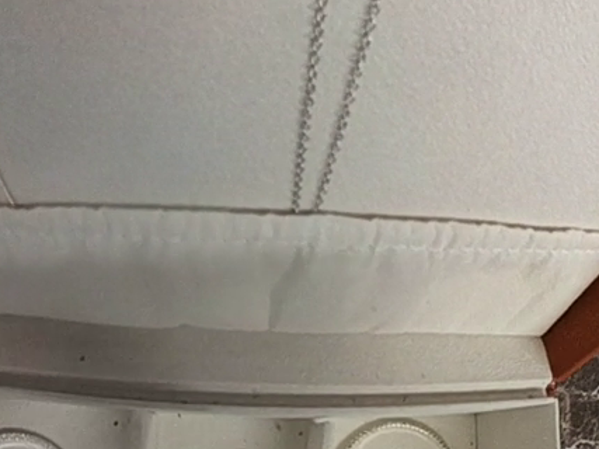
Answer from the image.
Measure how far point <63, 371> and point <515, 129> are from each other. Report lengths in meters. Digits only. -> 0.132
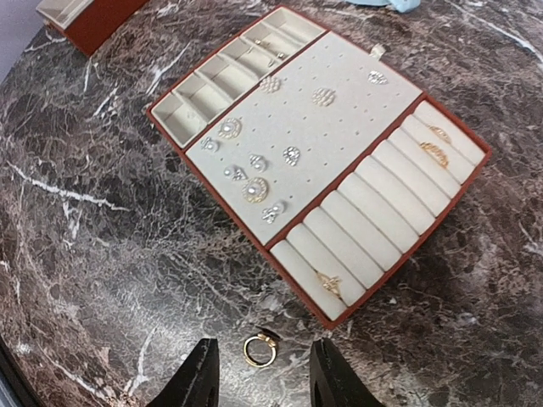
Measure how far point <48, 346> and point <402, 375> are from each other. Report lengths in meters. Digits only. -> 0.310
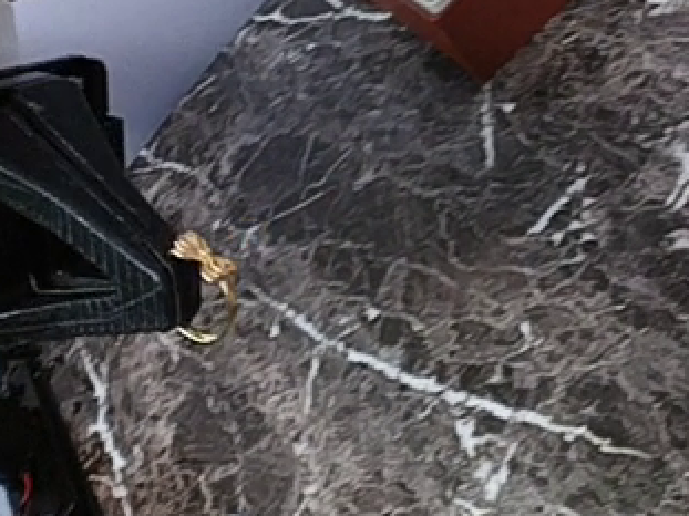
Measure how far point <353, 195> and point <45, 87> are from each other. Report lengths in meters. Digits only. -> 0.286
